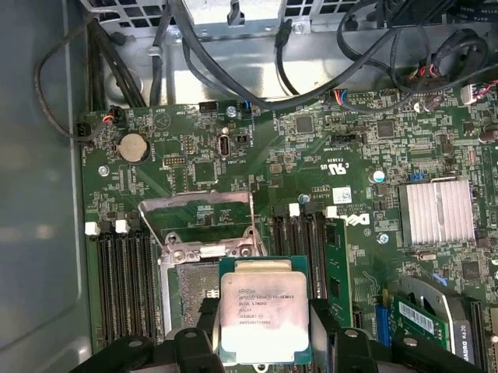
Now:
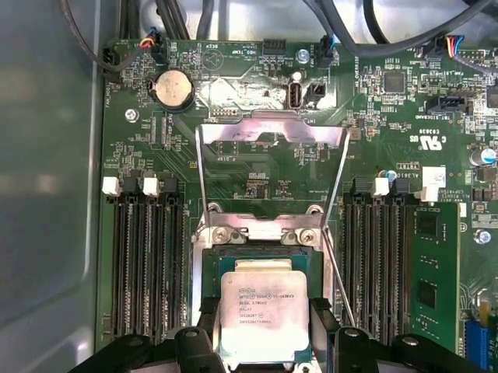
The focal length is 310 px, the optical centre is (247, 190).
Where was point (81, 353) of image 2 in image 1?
[82, 356]
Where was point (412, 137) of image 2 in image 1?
[322, 165]
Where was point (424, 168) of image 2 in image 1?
[334, 189]
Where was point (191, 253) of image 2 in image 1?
[159, 272]
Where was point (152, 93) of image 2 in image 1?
[117, 153]
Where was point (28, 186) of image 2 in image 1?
[29, 240]
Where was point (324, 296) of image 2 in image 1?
hidden
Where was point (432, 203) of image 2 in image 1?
[331, 219]
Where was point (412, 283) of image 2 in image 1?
[328, 280]
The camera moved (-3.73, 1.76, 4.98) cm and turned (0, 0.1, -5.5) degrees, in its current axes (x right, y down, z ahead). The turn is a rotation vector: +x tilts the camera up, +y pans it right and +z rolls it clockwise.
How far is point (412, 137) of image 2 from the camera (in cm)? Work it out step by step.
Same point in image 1: (322, 165)
Lens distortion: small
With the camera's turn undone = (322, 165) rotated by (0, -0.1, 5.5) degrees = (323, 172)
Disparity in x = 323 - 412 = -89 px
Pixels from centre = 323 - 247 = 76 px
Depth = (focal length · move right - pixels from centre · move ahead) / disparity = (310 · (-3.73) - 76 · 4.98) / (-89) = (-1156.3 - 378.48) / (-89) = -1534.78 / (-89) = 17.2 cm
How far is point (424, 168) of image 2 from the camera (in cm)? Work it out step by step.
Same point in image 1: (334, 189)
Lens distortion: small
With the camera's turn undone = (334, 189) rotated by (0, -0.1, 5.5) degrees = (333, 197)
Disparity in x = 333 - 424 = -91 px
Pixels from centre = 333 - 247 = 86 px
Depth = (focal length · move right - pixels from centre · move ahead) / disparity = (310 · (-3.73) - 86 · 4.98) / (-91) = (-1156.3 - 428.28) / (-91) = -1584.58 / (-91) = 17.4 cm
